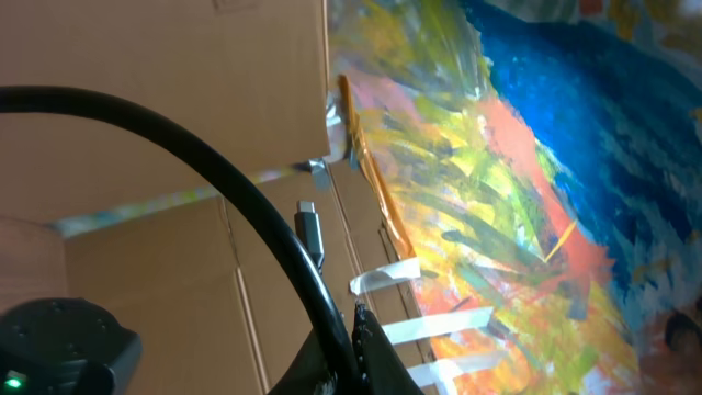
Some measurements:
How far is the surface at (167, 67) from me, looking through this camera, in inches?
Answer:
20.3 inches from the camera.
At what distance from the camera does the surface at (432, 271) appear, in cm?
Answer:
Estimated at 95.5 centimetres.
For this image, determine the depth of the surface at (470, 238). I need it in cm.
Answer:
Close to 98.2 centimetres.
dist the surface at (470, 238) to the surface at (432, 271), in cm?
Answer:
It comes to 14.1 centimetres.
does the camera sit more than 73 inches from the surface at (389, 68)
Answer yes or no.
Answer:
No.
